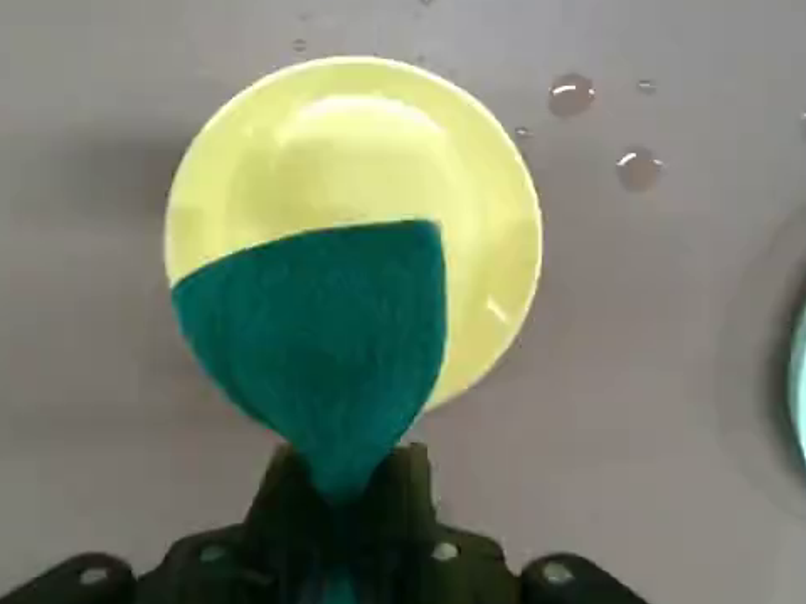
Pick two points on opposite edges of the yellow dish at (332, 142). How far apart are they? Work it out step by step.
Real size ≈ 11.5 cm
Edges: (201, 132), (534, 290)
Size in the image = √((534 − 201)² + (290 − 132)²) = 369 px
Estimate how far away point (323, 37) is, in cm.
23.1
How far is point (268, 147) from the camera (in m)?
0.222
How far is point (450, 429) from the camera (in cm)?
27.6
